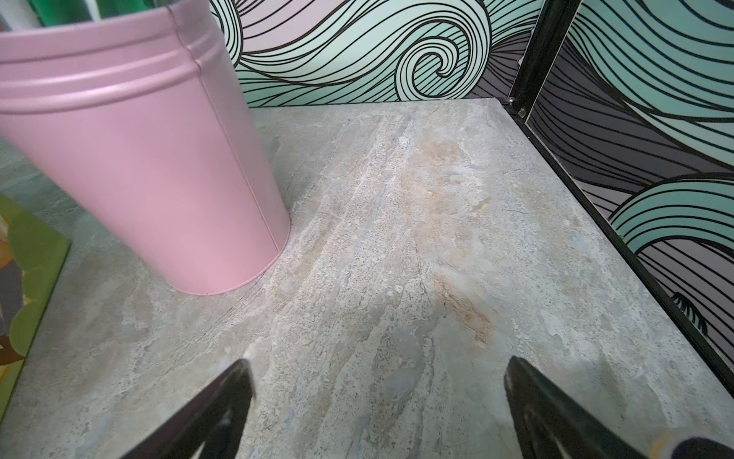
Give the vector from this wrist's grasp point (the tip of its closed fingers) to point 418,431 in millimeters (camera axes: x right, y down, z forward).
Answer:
(24, 58, 51)

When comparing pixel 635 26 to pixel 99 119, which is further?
pixel 635 26

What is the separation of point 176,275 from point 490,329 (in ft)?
0.724

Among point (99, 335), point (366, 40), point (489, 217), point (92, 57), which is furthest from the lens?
point (366, 40)

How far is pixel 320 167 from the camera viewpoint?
288 mm

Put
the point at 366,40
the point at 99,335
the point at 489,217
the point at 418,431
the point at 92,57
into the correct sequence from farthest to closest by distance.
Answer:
the point at 366,40, the point at 489,217, the point at 99,335, the point at 418,431, the point at 92,57

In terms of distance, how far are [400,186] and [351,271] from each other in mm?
107

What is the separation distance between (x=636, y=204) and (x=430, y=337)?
278mm

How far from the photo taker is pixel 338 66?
1.261 ft

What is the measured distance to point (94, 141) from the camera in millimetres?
104

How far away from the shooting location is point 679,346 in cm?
17.5

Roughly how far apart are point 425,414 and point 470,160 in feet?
0.794

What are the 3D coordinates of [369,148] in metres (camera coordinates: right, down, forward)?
(-0.009, -0.087, 0.311)

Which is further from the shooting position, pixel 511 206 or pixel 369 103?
pixel 369 103

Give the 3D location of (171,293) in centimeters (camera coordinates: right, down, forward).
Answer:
(-15.6, 4.8, 19.5)

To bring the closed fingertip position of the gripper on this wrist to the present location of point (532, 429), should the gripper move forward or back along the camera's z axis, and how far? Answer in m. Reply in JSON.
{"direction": "back", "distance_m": 0.028}

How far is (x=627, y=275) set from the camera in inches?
8.24

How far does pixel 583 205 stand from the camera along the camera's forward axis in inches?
10.23

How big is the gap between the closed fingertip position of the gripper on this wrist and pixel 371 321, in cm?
9.0

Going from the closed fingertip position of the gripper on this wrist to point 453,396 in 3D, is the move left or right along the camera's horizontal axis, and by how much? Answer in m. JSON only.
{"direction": "right", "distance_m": 0.047}

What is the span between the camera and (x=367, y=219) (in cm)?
24.3

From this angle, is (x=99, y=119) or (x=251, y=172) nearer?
(x=99, y=119)

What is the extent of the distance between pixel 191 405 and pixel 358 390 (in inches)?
4.34

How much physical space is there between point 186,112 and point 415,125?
0.277 meters

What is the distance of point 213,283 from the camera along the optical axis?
0.185 metres

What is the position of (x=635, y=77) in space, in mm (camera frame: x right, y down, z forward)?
(267, -145, 267)

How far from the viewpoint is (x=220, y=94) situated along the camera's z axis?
12.9 cm
